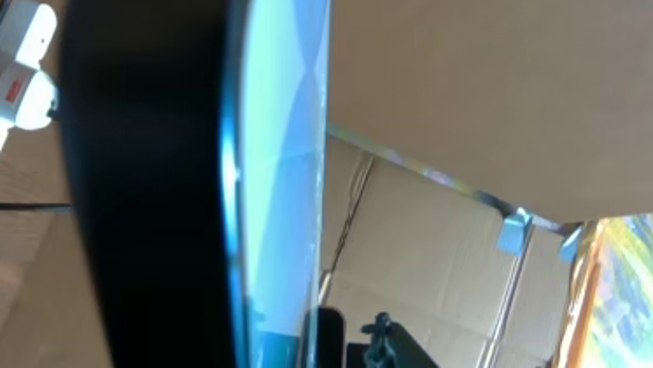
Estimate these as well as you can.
What's the camera depth reading for the surface at (28, 90) in m? Digits only.
0.428
Which one's further back, the surface at (533, 23) or the surface at (652, 293)?
surface at (652, 293)
Tell me how far it is between the surface at (533, 23) and the surface at (538, 237). Use m. Digits only.
0.639
In this picture, how far from the camera is the surface at (517, 328) in m? Digits only.
1.013
